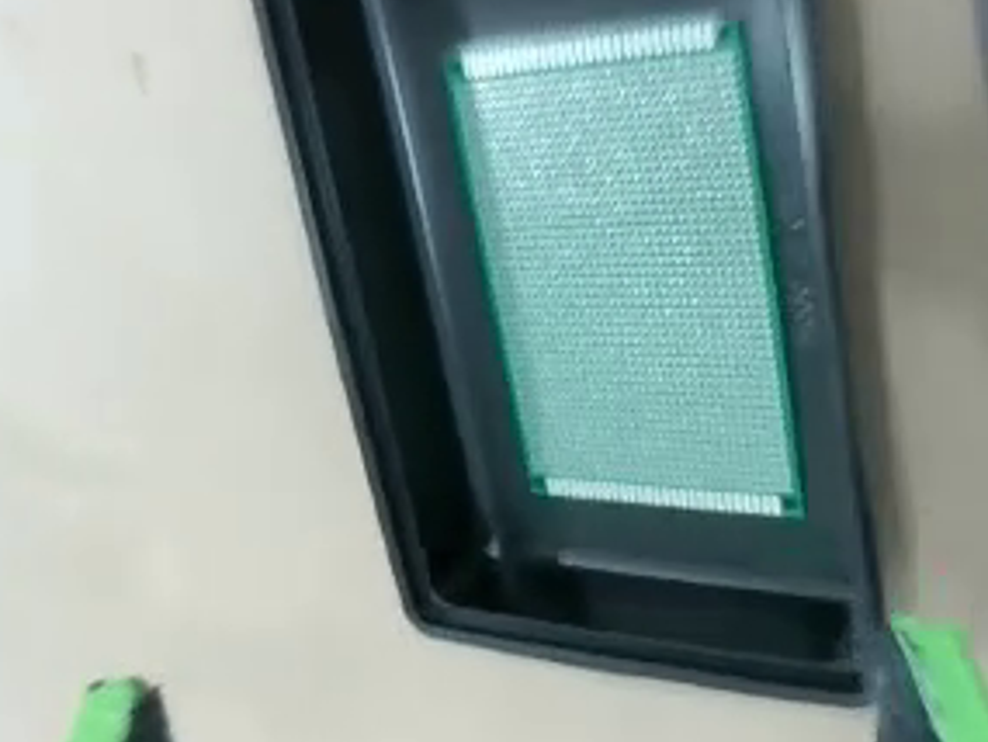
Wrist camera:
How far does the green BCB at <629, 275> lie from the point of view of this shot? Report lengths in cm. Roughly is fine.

30 cm

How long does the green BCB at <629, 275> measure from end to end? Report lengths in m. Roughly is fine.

0.12 m

